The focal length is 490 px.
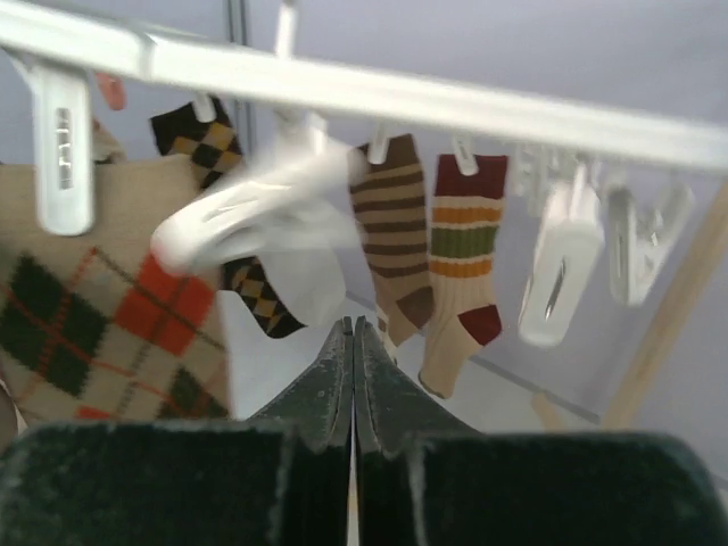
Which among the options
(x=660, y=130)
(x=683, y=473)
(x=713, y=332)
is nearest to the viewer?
(x=683, y=473)

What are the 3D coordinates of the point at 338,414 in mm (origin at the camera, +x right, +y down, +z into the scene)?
(-4, 23, 81)

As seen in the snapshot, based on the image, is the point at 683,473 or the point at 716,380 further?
the point at 716,380

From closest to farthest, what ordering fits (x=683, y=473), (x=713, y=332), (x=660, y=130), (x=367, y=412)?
(x=683, y=473), (x=367, y=412), (x=660, y=130), (x=713, y=332)

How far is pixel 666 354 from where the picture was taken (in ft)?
1.598

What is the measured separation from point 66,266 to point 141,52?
84mm

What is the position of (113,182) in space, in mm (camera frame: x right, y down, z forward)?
(-91, -33, 176)

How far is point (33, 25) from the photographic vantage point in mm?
140

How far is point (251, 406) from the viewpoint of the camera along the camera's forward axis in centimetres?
68.8

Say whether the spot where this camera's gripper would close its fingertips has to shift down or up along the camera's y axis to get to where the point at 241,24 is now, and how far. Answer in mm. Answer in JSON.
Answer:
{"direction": "up", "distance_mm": 432}

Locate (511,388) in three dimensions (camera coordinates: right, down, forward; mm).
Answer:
(225, 177, 753)

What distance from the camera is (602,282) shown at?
2.135ft

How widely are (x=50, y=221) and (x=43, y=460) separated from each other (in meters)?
0.160

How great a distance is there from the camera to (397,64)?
673 millimetres

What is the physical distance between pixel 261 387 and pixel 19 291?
22.23 inches

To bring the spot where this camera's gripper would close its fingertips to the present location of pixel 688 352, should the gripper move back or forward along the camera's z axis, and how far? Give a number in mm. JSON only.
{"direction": "forward", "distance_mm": 473}

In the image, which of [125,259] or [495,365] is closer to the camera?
[125,259]

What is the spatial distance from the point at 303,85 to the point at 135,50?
5.0 centimetres

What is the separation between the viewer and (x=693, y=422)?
65.9 cm

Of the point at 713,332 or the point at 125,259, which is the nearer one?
the point at 125,259

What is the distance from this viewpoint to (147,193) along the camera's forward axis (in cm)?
18.3

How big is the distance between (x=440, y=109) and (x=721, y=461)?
74.5 cm

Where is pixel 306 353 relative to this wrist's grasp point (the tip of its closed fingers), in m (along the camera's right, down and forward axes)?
(-0.089, 0.111, 0.635)

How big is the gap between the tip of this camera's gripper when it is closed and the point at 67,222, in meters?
0.105

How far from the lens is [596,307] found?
0.673 meters

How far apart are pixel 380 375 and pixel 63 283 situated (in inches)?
5.60

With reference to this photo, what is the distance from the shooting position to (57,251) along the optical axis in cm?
17.4
